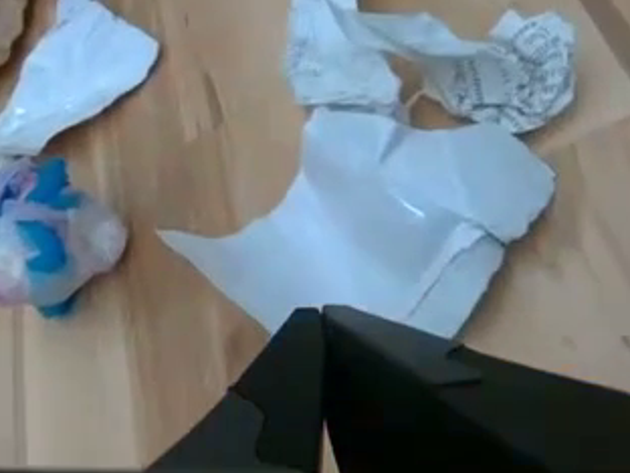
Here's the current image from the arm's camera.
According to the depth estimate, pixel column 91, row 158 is 26.4 centimeters from the camera.
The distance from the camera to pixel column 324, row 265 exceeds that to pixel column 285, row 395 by 11.7 centimeters.
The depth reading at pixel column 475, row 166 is 17.2 centimeters.
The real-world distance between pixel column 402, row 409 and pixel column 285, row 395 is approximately 1.3 centimeters.
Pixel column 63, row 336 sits 23.8 centimeters from the camera.
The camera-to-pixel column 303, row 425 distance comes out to 6.9 centimeters.
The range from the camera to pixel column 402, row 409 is 7.2 centimeters.
